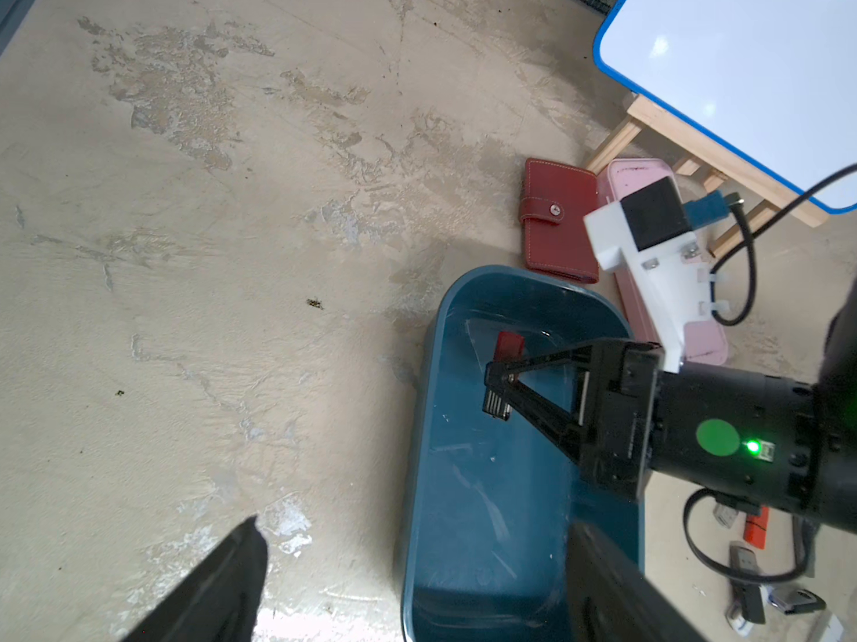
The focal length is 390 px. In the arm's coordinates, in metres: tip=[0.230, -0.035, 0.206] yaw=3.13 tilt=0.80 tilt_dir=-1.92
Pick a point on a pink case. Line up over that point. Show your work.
Pink case: pixel (629, 173)
Spot straight below the gripper: (334, 475)
Error right in the image ≈ 0.262 m
Error up in the image ≈ 0.257 m
Image right, in the arm's axes = (cos(yaw), sin(yaw)) = (cos(3.13), sin(3.13)) = (-1.000, 0.012)
Image up, in the arm's axes = (-sin(yaw), cos(yaw)) = (-0.012, -1.000)
Move = error right * image right + error up * image up = 0.262 * (-1.000, 0.012) + 0.257 * (-0.012, -1.000) = (-0.265, -0.254) m
Goal = tip + move = (0.230, -0.035) + (-0.265, -0.254) = (-0.035, -0.289) m
Length of the move = sqrt((-0.265)^2 + (-0.254)^2) = 0.367 m
Lined up before the move (within 0.02 m)? 0.367 >= 0.02, so no
